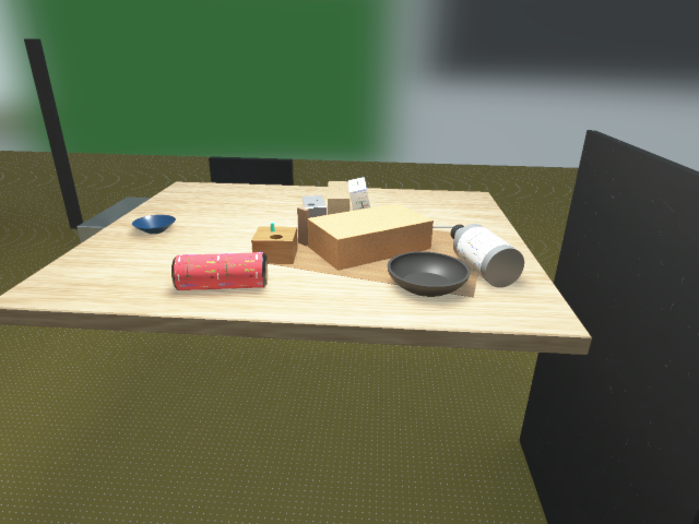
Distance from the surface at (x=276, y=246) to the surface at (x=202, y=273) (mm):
144
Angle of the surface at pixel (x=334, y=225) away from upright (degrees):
90
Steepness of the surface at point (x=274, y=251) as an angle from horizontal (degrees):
90
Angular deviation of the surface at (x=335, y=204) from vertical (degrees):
2
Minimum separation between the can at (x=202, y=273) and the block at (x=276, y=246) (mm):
52
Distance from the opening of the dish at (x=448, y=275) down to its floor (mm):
27
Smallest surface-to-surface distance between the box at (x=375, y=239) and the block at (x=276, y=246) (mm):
20
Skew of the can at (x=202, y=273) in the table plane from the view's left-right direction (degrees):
6
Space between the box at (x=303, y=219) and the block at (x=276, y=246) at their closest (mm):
18
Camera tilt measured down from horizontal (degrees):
25
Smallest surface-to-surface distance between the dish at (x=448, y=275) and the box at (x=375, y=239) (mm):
46
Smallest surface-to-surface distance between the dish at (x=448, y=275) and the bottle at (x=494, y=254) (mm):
14
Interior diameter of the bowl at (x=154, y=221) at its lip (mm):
78
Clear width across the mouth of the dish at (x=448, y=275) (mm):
116
